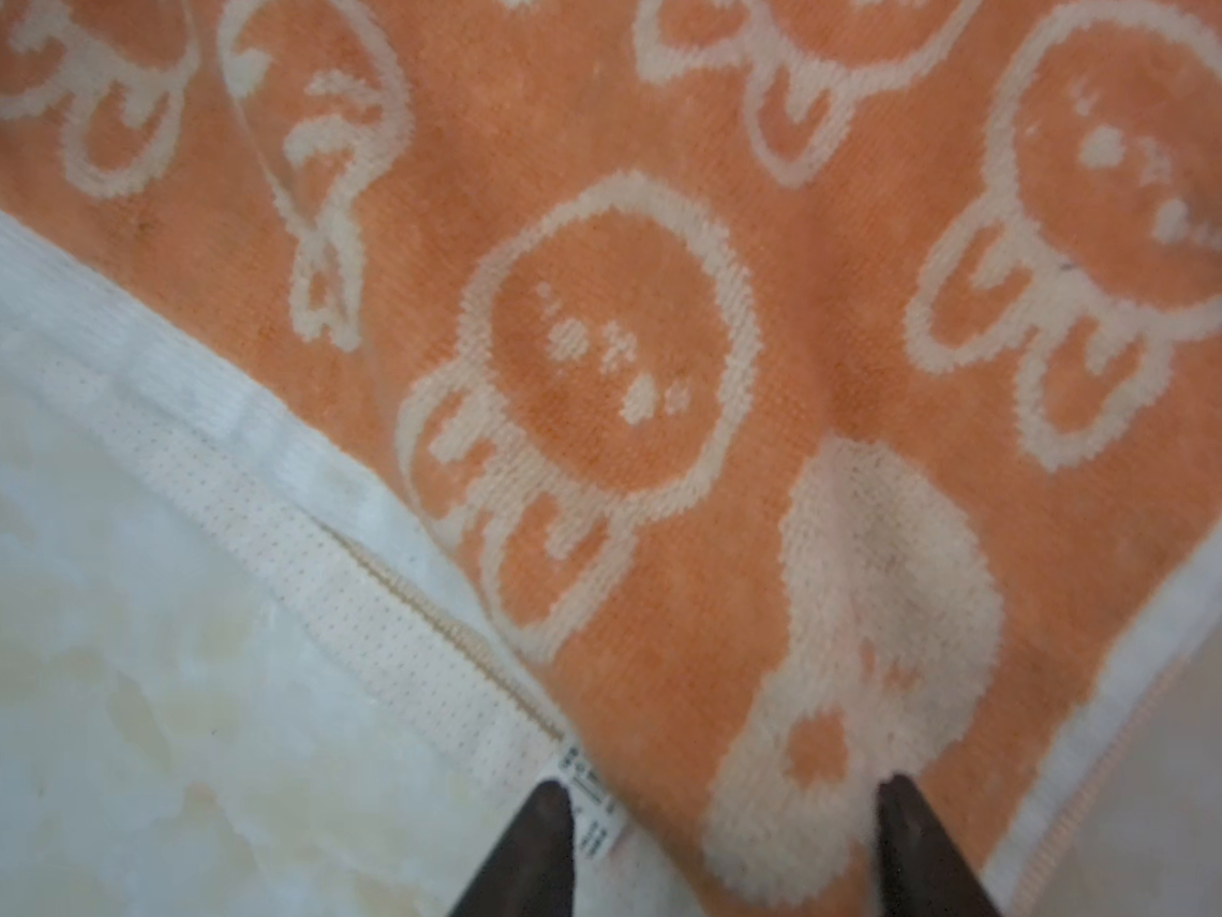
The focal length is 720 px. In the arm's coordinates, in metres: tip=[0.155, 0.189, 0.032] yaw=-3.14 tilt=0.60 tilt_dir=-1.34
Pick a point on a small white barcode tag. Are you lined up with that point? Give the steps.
Small white barcode tag: pixel (596, 813)
Spot straight below the gripper: (714, 801)
Offset right in the picture ≈ -0.022 m
Offset up in the picture ≈ -0.009 m
Picture right, in the arm's axes = (cos(yaw), sin(yaw)) = (cos(-3.14), sin(-3.14)) = (-1.000, -0.002)
Picture up, in the arm's axes = (-sin(yaw), cos(yaw)) = (0.002, -1.000)
Move = offset right · picture right + offset up · picture up = -0.022 · (-1.000, -0.002) + (-0.009) · (0.002, -1.000) = (0.022, 0.009) m
New position = tip + move = (0.155, 0.189) + (0.022, 0.009) = (0.177, 0.198) m
Distance to move = √(0.022² + 0.009²) = 0.024 m
Lined up (within 0.02 m)? 0.024 ≥ 0.02, so no
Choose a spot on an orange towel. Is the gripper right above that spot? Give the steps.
Orange towel: pixel (796, 169)
Spot straight below the gripper: (714, 801)
Offset right in the picture ≈ 0.013 m
Offset up in the picture ≈ 0.087 m
Picture right, in the arm's axes = (cos(yaw), sin(yaw)) = (cos(-3.14), sin(-3.14)) = (-1.000, -0.002)
Picture up, in the arm's axes = (-sin(yaw), cos(yaw)) = (0.002, -1.000)
Move = offset right · picture right + offset up · picture up = 0.013 · (-1.000, -0.002) + 0.087 · (0.002, -1.000) = (-0.013, -0.087) m
New position = tip + move = (0.155, 0.189) + (-0.013, -0.087) = (0.142, 0.102) m
Distance to move = √((-0.013)² + (-0.087)²) = 0.088 m
Lined up (within 0.02 m)? 0.088 ≥ 0.02, so no
